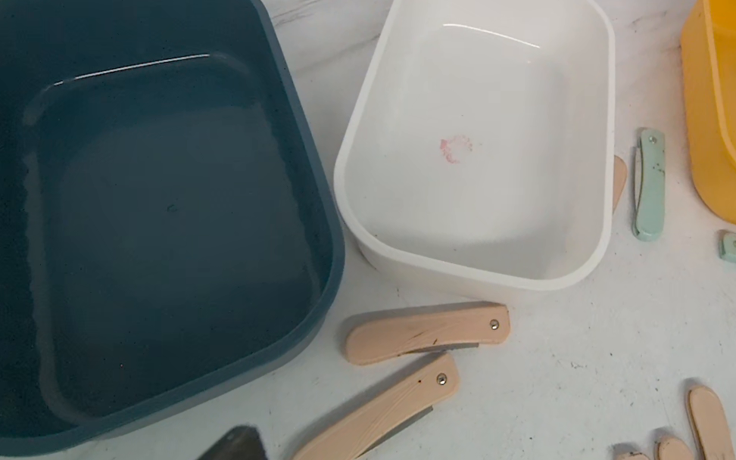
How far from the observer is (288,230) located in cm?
34.1

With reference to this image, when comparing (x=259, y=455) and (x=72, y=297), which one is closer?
(x=259, y=455)

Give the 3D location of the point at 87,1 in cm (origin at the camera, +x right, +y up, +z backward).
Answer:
(-16.1, 13.0, -34.4)

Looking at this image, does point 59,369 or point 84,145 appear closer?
point 59,369

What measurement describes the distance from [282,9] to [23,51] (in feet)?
0.520

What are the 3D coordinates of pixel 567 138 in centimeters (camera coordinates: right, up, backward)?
(15.5, 6.6, -36.8)

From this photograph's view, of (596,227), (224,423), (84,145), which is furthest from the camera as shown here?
(84,145)

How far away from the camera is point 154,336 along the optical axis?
1.053 ft

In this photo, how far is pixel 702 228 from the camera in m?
0.345

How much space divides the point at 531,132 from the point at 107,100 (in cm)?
28.8

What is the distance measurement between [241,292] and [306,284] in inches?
1.39

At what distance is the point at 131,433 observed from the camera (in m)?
0.307

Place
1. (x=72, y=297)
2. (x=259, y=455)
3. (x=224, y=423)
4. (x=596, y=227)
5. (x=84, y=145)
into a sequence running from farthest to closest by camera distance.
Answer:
1. (x=84, y=145)
2. (x=72, y=297)
3. (x=224, y=423)
4. (x=596, y=227)
5. (x=259, y=455)

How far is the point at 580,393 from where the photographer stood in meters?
0.305

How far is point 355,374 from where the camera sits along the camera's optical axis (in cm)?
31.3

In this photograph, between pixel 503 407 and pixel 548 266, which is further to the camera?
pixel 548 266

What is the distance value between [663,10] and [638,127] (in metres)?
0.152

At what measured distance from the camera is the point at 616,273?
33.2 centimetres

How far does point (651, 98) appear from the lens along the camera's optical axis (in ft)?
1.281

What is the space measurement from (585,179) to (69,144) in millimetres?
326

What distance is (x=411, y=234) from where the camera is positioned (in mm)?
344

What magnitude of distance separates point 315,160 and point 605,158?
175 millimetres

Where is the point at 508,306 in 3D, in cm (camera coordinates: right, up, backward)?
(9.2, -4.6, -32.5)
